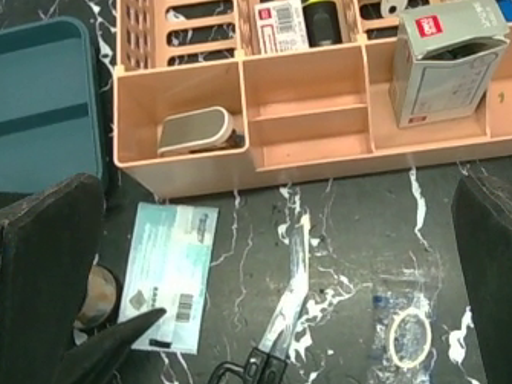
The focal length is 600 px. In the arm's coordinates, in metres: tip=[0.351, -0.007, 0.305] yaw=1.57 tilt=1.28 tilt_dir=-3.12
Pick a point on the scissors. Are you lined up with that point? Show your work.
Scissors: at (263, 370)
Spot straight below the gripper: (326, 302)
Offset right in the picture ≈ -0.042 m
Offset up in the picture ≈ -0.044 m
Picture right, in the arm's axes = (cos(yaw), sin(yaw)) = (cos(1.57), sin(1.57)) = (0.001, 1.000)
Picture up, in the arm's axes = (-sin(yaw), cos(yaw)) = (-1.000, 0.001)
Move = offset right × picture right + offset up × picture up = -0.042 × (0.001, 1.000) + (-0.044) × (-1.000, 0.001) = (0.044, -0.042) m
Goal = tip + move = (0.351, -0.007) + (0.044, -0.042) = (0.395, -0.049) m
Length of the move = √(0.044² + (-0.042)²) = 0.061 m
Lined up (within 0.02 m)? 0.061 ≥ 0.02, so no
